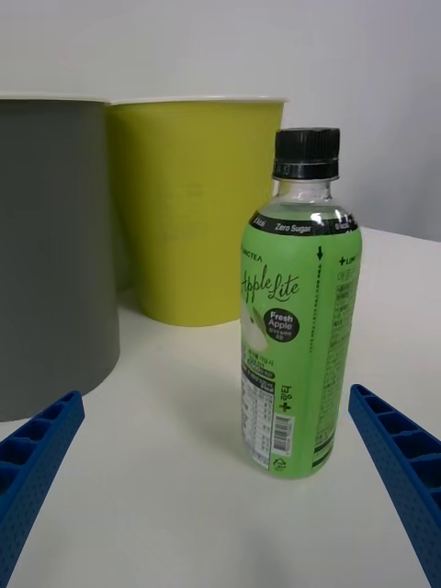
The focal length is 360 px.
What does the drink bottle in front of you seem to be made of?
It seems to be made of plastic.
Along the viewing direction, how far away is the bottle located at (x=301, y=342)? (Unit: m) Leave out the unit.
0.186
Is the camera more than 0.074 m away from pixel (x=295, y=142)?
yep
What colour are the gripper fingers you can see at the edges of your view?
The gripper fingers are blue.
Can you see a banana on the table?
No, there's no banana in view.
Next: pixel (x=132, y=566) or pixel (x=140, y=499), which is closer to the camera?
pixel (x=132, y=566)
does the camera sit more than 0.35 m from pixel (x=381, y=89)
yep
